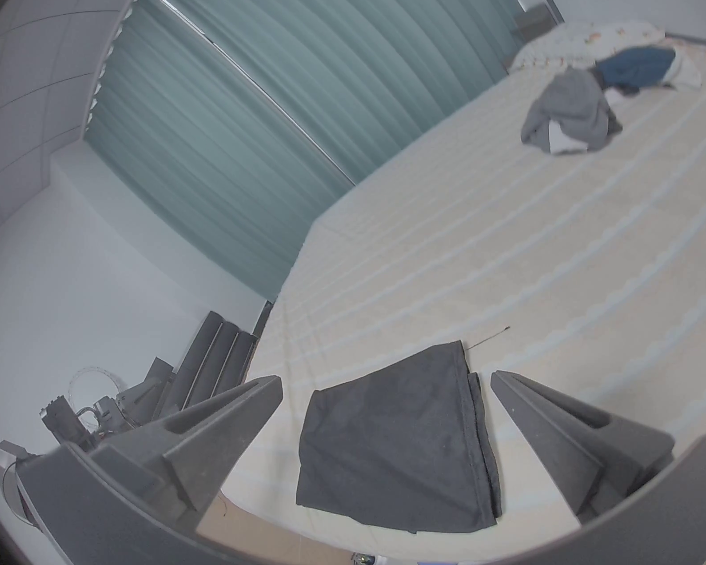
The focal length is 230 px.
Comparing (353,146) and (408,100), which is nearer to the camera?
(408,100)

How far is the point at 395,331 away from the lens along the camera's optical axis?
0.407 m

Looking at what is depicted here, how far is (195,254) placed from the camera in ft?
6.957

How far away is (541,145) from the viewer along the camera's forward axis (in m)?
0.350

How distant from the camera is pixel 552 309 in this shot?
0.220 m

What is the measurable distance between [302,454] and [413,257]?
448 mm

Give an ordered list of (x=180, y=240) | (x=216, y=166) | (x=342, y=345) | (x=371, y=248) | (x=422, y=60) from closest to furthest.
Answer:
(x=342, y=345)
(x=371, y=248)
(x=422, y=60)
(x=216, y=166)
(x=180, y=240)

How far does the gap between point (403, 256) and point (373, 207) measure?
40.7cm

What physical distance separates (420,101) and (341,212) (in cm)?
90.3

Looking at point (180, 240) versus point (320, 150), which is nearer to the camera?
point (320, 150)

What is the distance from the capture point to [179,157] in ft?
4.973

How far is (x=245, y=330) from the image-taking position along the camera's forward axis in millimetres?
2251

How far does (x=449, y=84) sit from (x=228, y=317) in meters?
2.663

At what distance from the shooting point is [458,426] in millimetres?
225

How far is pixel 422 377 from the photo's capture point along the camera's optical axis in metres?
0.298

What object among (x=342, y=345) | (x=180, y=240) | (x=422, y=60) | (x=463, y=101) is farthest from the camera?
(x=180, y=240)

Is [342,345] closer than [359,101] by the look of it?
Yes

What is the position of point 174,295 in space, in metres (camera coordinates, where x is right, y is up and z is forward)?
(-1.787, -0.154, 2.009)

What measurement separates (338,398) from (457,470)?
0.783 feet

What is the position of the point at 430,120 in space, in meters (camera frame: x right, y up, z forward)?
(0.480, 1.041, 1.217)

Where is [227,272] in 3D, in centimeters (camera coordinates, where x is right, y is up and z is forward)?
(-136.6, 9.4, 236.9)

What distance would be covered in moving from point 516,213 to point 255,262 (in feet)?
7.440

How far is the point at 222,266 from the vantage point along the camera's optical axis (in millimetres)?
2301
